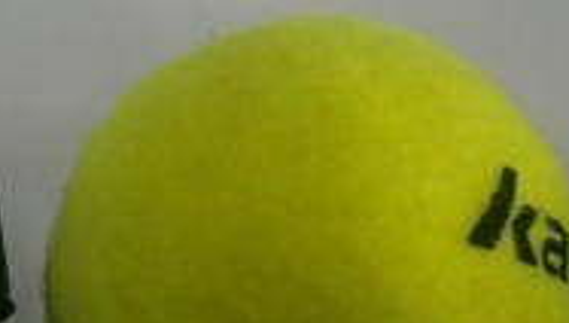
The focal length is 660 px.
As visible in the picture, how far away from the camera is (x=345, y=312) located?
6.2cm

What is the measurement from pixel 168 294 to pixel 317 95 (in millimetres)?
26

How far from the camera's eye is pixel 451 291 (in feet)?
0.213

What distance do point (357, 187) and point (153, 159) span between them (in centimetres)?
2.2

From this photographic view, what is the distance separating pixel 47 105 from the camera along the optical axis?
4.81 inches

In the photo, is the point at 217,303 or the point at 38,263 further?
the point at 38,263

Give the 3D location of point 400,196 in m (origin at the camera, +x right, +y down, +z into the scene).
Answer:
(0.011, 0.004, 0.066)

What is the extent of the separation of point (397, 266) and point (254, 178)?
16mm

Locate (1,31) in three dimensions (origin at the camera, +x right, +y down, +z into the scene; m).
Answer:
(-0.054, -0.025, 0.124)

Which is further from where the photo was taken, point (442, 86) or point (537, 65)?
point (537, 65)

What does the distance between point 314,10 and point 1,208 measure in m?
0.069

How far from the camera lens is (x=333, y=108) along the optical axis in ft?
0.230

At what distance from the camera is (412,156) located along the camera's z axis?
0.069 m

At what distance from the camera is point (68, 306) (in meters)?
0.072

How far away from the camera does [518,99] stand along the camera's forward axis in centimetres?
12.7

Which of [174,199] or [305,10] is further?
[305,10]

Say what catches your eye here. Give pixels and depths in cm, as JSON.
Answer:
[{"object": "yellow-green tennis ball", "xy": [321, 284], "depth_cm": 6.3}]

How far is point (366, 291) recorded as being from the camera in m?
0.063
